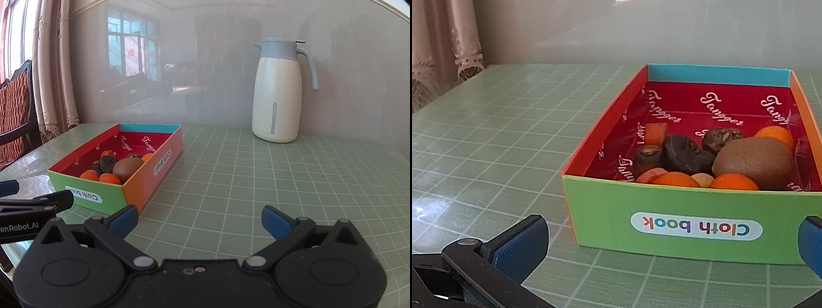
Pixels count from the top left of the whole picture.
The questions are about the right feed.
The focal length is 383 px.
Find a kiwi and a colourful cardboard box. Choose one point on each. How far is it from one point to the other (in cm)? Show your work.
Kiwi: at (754, 163), depth ≈ 26.8 cm
Colourful cardboard box: at (700, 224), depth ≈ 21.8 cm
Difference across the image ≈ 5.2 cm
Depth difference = 26.8 - 21.8 = 5.0 cm
Distance = sqrt(difference across the image^2 + depth difference^2) = sqrt(5.2^2 + 5.0^2) = 7.2 cm
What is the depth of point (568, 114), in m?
0.449
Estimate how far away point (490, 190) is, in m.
0.305
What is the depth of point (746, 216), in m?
0.210
